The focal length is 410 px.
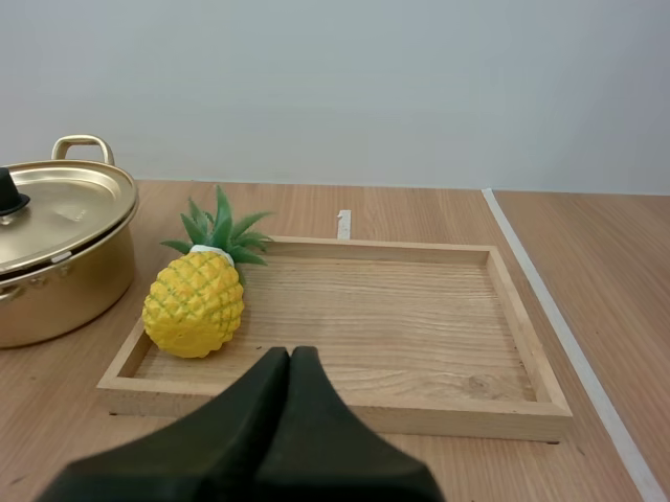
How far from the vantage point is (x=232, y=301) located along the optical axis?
9.67 inches

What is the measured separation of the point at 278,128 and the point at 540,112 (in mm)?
278

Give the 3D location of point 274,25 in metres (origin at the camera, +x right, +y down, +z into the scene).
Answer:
(-0.062, -0.219, 0.384)

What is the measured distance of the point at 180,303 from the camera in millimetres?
227

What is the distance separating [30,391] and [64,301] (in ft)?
0.188

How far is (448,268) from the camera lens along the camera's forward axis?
33.8cm

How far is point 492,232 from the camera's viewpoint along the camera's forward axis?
1.308ft

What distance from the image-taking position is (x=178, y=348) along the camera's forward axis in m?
0.241

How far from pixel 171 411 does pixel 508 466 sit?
189 millimetres

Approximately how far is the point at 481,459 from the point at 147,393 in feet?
0.612

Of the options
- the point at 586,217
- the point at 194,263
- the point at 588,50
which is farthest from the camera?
the point at 586,217

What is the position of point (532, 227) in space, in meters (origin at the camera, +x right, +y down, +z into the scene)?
(0.194, -0.027, 0.408)

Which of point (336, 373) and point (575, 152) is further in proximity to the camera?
point (575, 152)

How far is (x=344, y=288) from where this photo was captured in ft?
1.042

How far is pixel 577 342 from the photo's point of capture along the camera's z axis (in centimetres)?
28.5

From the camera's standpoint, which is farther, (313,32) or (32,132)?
(32,132)

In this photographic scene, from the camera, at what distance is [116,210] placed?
287 millimetres

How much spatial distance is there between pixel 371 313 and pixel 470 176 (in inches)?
9.83

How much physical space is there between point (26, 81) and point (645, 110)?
2.124ft

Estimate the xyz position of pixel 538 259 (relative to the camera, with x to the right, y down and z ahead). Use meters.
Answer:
(0.179, 0.005, 0.363)

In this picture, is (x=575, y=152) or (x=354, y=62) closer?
(x=354, y=62)

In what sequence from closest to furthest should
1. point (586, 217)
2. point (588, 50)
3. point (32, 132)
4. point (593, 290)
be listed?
point (593, 290) → point (588, 50) → point (586, 217) → point (32, 132)

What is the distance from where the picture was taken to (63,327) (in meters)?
0.279
